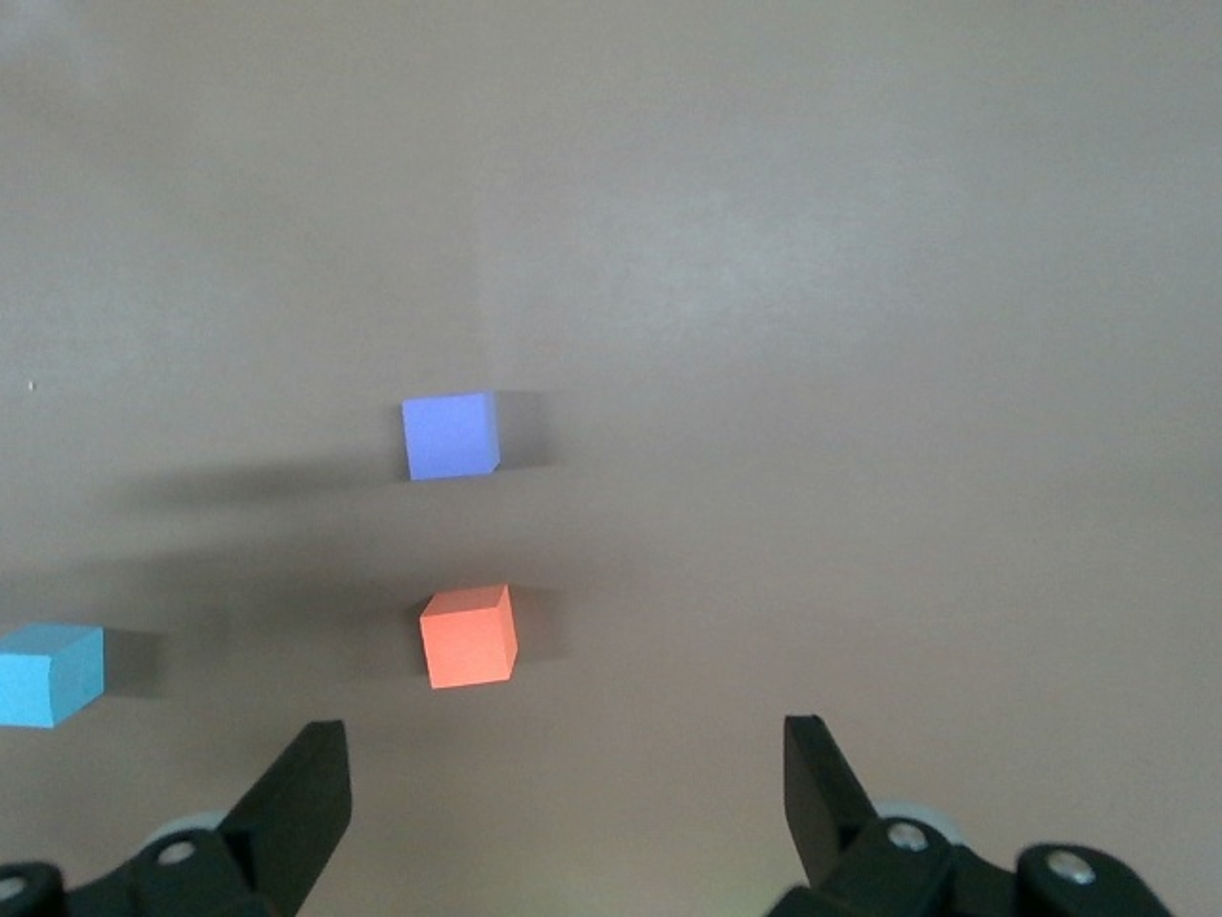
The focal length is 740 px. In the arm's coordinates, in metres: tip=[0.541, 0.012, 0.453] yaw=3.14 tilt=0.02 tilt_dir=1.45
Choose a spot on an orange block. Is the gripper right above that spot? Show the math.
Orange block: at (468, 635)
Where the gripper would land: (599, 458)
Error right in the picture: about -0.103 m
Error up in the picture: about -0.130 m
Picture right, in the arm's axes = (cos(yaw), sin(yaw)) = (cos(3.14), sin(3.14)) = (-1.000, 0.002)
Picture up, in the arm's axes = (-sin(yaw), cos(yaw)) = (-0.002, -1.000)
Move = error right * picture right + error up * picture up = -0.103 * (-1.000, 0.002) + (-0.130) * (-0.002, -1.000) = (0.103, 0.130) m
Goal = tip + move = (0.541, 0.012) + (0.103, 0.130) = (0.644, 0.142) m
Distance to move = sqrt(0.103^2 + 0.130^2) = 0.166 m
Lined up (within 0.02 m)? 0.166 >= 0.02, so no
